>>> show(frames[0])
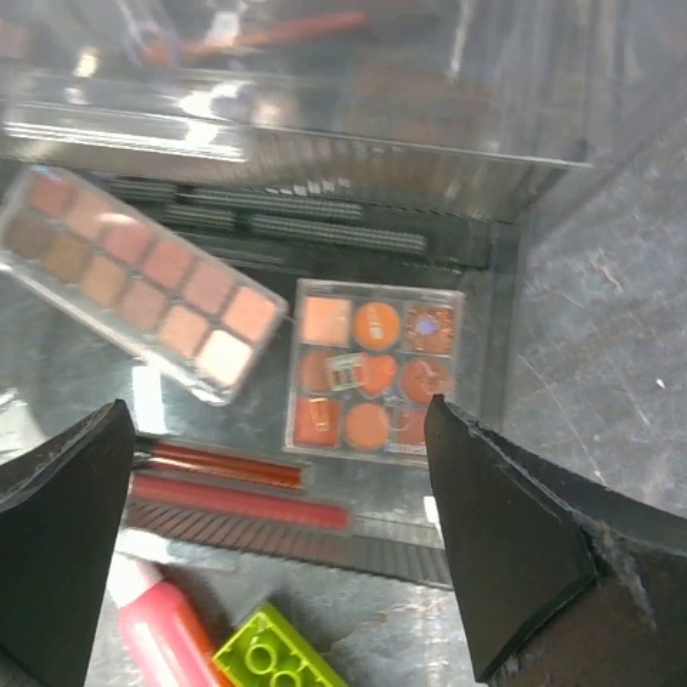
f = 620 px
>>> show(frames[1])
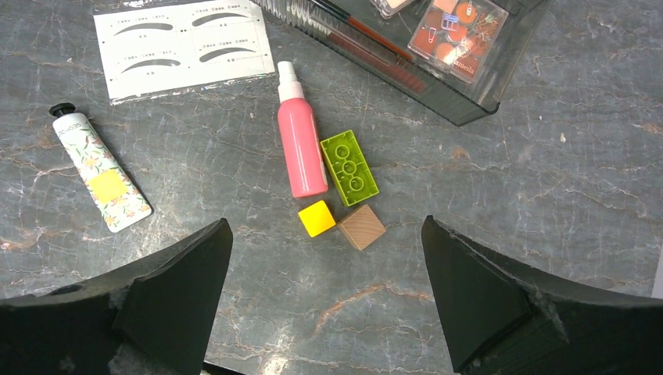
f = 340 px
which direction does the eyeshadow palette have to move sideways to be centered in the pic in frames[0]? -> Right.
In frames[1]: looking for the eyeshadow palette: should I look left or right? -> Right.
